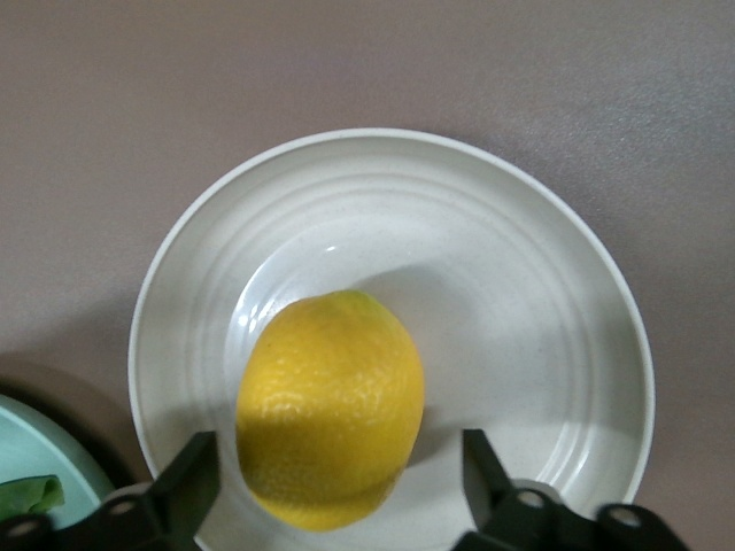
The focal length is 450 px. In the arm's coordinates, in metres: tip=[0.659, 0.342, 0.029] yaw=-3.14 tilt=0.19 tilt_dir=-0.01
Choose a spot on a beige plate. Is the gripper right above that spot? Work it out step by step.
Beige plate: pixel (517, 299)
Going straight down, the gripper lands at: (341, 439)
Gap right in the picture ≈ 0.063 m
Gap up in the picture ≈ 0.050 m
Picture right, in the arm's axes = (cos(yaw), sin(yaw)) = (cos(-3.14), sin(-3.14)) = (-1.000, -0.002)
Picture up, in the arm's axes = (-sin(yaw), cos(yaw)) = (0.002, -1.000)
Move = gap right · picture right + gap up · picture up = 0.063 · (-1.000, -0.002) + 0.050 · (0.002, -1.000) = (-0.063, -0.050) m
Target = tip + move = (0.659, 0.342) + (-0.063, -0.050) = (0.596, 0.292) m
Distance to move = √((-0.063)² + (-0.050)²) = 0.080 m
Lined up (within 0.02 m)? 0.080 ≥ 0.02, so no
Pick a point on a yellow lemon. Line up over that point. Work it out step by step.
Yellow lemon: pixel (330, 424)
Going straight down, the gripper lands at: (341, 439)
Gap right in the picture ≈ 0.005 m, after correcting for the viewing angle (in raw pixels, the point is left of the landing spot)
Gap up in the picture ≈ 0.022 m
Picture right, in the arm's axes = (cos(yaw), sin(yaw)) = (cos(-3.14), sin(-3.14)) = (-1.000, -0.002)
Picture up, in the arm's axes = (-sin(yaw), cos(yaw)) = (0.002, -1.000)
Move = gap right · picture right + gap up · picture up = 0.005 · (-1.000, -0.002) + 0.022 · (0.002, -1.000) = (-0.005, -0.022) m
Target = tip + move = (0.659, 0.342) + (-0.005, -0.022) = (0.654, 0.320) m
Distance to move = √((-0.005)² + (-0.022)²) = 0.023 m
Lined up already (within 0.02 m)? 0.023 ≥ 0.02, so no
